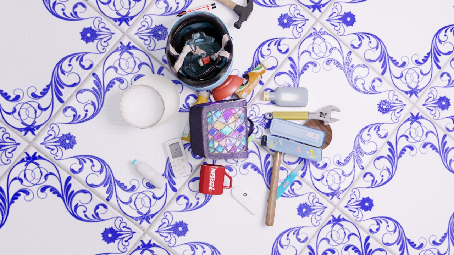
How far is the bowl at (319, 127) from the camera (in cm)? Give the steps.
Opposite edges: (308, 120), (327, 146)
Physical span across the view ≈ 12.0 cm
Span in pixels = √((327 - 308)² + (146 - 120)²) = 32 px
Focal length ≈ 330 px
Depth = focal length · physical span / span in pixels = 330 · 12.0 / 32 = 123.8 cm
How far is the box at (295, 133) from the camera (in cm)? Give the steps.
Opposite edges: (263, 136), (322, 151)
Physical span across the view ≈ 21.7 cm
Span in pixels = √((322 - 263)² + (151 - 136)²) = 61 px
Depth = focal length · physical span / span in pixels = 330 · 21.7 / 61 = 117.4 cm
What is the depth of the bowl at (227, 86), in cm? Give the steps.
Opposite edges: (213, 99), (239, 76)
Physical span across the view ≈ 11.8 cm
Span in pixels = √((239 - 213)² + (99 - 76)²) = 35 px
Depth = focal length · physical span / span in pixels = 330 · 11.8 / 35 = 111.3 cm
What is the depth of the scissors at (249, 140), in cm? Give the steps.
Opposite edges: (256, 124), (238, 167)
Physical span across the view ≈ 16.9 cm
Span in pixels = √((256 - 238)² + (167 - 124)²) = 47 px
Depth = focal length · physical span / span in pixels = 330 · 16.9 / 47 = 118.7 cm
